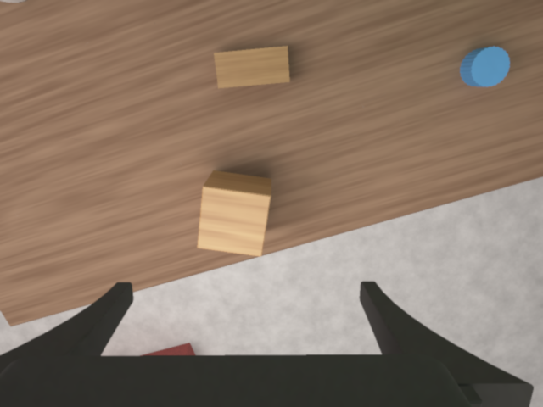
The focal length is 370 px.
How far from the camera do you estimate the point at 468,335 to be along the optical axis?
1.380 m

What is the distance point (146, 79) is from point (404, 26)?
20.2 centimetres

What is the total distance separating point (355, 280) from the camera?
4.298ft

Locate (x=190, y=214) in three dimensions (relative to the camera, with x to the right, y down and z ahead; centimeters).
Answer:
(-7.2, 0.9, 32.9)

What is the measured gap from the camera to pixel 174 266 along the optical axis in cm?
34.5

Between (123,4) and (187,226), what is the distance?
18.2 centimetres

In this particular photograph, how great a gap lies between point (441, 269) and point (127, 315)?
1138 millimetres

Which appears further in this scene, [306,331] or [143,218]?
[306,331]

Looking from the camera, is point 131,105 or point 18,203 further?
point 18,203

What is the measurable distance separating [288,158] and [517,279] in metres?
1.343

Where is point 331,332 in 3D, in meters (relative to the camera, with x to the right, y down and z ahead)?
(0.223, 0.482, 1.381)

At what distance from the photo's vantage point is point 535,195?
1.206m

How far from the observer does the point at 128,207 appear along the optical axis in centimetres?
32.7

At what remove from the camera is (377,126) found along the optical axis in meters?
0.303

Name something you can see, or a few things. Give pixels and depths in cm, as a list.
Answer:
- cap (484, 67): 27.2 cm
- block (234, 213): 27.5 cm

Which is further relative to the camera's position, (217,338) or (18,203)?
(217,338)

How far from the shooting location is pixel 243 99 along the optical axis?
297 mm

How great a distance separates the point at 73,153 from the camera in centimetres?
31.2
